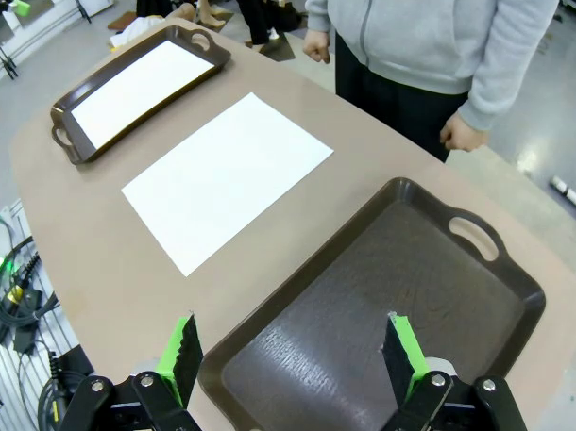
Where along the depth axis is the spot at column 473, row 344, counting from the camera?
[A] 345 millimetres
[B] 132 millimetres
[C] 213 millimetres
[A] 345 millimetres
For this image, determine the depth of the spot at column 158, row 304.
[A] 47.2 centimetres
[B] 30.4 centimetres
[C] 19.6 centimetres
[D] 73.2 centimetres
[A] 47.2 centimetres
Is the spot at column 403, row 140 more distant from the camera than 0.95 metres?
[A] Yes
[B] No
[B] No
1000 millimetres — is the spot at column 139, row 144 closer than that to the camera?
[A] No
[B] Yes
[B] Yes
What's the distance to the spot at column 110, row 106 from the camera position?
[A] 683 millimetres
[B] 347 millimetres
[A] 683 millimetres
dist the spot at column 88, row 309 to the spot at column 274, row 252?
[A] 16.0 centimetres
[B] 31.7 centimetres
[B] 31.7 centimetres
